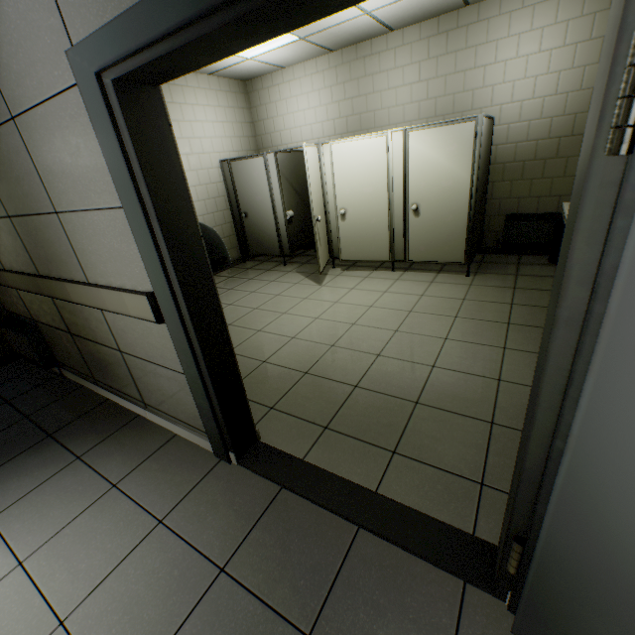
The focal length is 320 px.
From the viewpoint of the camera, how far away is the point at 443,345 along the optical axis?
3.02 m

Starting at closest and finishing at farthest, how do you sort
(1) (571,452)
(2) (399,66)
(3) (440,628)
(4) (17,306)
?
(1) (571,452)
(3) (440,628)
(4) (17,306)
(2) (399,66)

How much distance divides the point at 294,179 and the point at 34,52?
4.97 meters

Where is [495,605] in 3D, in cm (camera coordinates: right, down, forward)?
(72, 117, 129)

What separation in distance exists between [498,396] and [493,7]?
4951 millimetres

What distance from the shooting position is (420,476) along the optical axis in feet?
6.03

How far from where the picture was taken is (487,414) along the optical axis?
220cm

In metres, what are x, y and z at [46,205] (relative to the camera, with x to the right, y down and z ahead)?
(-1.66, -0.68, 1.94)

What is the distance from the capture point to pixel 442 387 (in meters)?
2.50

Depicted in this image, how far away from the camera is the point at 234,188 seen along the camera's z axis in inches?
237

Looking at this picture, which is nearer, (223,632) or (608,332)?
(608,332)

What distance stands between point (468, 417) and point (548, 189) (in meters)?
4.14

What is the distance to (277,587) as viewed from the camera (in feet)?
4.71

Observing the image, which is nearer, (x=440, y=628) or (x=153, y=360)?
(x=440, y=628)

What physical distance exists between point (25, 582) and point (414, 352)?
9.57ft

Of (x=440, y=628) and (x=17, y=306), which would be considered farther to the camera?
(x=17, y=306)

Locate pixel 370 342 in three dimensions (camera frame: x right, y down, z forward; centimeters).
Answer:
(54, 26, 323)

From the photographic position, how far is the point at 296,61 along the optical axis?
5.38m

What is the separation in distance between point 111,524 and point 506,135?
239 inches

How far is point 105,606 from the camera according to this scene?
1.45 meters

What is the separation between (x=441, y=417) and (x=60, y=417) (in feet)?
10.3

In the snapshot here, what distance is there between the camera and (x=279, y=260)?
6570mm

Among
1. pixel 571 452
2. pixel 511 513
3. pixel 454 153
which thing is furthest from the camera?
pixel 454 153
